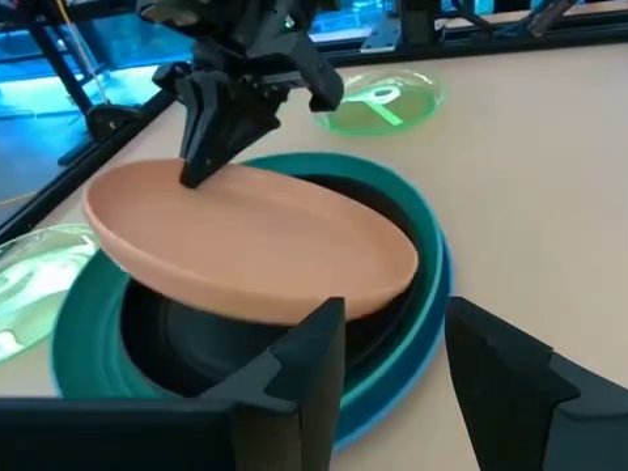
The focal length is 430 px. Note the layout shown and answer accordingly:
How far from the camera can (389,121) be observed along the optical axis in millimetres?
459

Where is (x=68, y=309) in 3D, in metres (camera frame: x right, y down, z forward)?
(-0.160, 0.048, 0.291)

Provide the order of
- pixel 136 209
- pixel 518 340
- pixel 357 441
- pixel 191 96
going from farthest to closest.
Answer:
pixel 191 96 → pixel 136 209 → pixel 357 441 → pixel 518 340

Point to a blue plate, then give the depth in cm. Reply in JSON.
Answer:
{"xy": [440, 283], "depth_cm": 23.8}

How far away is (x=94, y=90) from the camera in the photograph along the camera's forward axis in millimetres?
3196

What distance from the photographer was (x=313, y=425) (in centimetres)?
6.5

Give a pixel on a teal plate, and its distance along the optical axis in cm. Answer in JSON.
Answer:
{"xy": [81, 332], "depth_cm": 28.5}

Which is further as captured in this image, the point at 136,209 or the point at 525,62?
the point at 525,62

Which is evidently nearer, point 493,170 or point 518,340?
point 518,340

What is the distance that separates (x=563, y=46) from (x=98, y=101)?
10.335ft

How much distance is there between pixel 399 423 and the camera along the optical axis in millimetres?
216

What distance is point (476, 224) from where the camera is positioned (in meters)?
0.314

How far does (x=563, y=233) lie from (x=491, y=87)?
0.827 feet

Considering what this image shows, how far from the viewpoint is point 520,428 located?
0.211 ft

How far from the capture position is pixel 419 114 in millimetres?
453

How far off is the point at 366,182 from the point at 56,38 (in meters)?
3.097

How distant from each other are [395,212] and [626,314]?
156mm

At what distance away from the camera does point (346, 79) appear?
573 millimetres

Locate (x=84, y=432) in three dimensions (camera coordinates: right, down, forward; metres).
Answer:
(-0.019, 0.017, 0.037)

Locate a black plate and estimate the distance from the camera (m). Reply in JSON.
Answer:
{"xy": [215, 353], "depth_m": 0.254}
